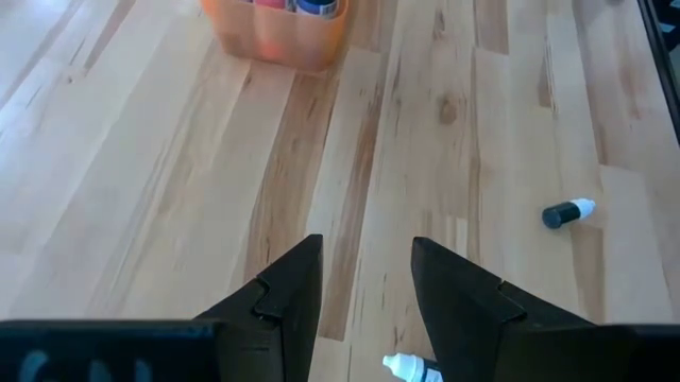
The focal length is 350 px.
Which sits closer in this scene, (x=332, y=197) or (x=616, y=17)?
(x=332, y=197)

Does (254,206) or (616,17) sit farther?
(616,17)

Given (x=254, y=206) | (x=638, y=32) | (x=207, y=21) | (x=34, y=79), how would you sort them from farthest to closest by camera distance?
(x=638, y=32)
(x=207, y=21)
(x=34, y=79)
(x=254, y=206)

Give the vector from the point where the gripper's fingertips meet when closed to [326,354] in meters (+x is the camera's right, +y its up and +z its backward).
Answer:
(-0.021, -0.093, -0.129)

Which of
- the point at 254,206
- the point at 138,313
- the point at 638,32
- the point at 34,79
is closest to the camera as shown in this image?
the point at 138,313

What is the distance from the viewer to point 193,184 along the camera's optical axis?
27.7 centimetres

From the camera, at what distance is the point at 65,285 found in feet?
0.77

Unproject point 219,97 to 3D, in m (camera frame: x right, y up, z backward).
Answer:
(-0.112, 0.089, -0.314)

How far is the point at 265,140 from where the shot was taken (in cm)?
30.2

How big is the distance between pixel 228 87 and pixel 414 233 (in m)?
0.21

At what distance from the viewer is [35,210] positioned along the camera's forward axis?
0.832ft

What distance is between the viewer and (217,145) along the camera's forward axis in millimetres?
294

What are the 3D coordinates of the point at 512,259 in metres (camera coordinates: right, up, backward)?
(0.141, -0.054, -0.283)

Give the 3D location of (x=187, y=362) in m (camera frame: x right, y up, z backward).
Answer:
(-0.016, -0.018, -0.035)

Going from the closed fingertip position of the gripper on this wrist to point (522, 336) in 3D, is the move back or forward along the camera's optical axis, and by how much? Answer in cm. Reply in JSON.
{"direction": "back", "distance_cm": 5.4}

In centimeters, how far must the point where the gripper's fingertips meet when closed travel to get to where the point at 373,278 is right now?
16.1

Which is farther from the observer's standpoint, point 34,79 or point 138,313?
point 34,79

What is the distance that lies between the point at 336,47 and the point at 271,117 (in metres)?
0.09

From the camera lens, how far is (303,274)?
0.08 metres

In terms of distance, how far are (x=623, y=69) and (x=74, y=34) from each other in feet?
1.92

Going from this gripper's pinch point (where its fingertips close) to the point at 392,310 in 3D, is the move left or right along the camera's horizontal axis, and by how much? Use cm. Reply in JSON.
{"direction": "right", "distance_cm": 2.7}

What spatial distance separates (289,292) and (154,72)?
0.33m

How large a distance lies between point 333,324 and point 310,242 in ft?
0.55

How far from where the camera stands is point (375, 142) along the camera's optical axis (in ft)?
1.03

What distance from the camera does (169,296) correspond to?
24.1 cm

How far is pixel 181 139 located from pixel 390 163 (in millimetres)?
182

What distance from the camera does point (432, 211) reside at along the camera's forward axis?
0.29 metres
